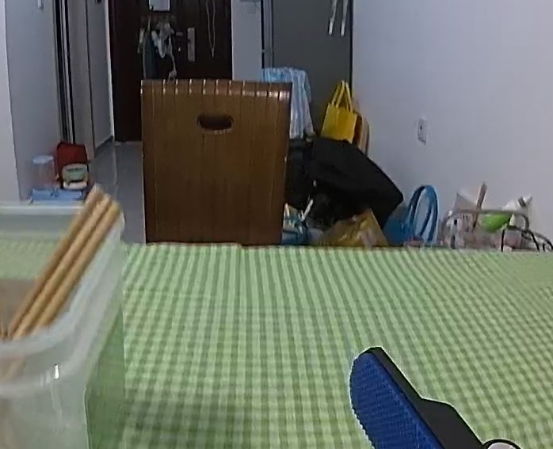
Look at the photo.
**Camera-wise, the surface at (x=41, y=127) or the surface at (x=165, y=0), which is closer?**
the surface at (x=41, y=127)

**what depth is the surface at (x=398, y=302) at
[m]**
0.55 m

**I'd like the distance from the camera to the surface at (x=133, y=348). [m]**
0.44 m

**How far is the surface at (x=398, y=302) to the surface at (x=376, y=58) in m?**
2.17 m

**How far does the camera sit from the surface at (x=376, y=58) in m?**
2.45 m

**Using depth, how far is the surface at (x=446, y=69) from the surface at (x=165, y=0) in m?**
3.53 m

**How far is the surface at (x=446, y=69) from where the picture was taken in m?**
1.62 m

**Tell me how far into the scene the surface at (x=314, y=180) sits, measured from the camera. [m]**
1.87 m

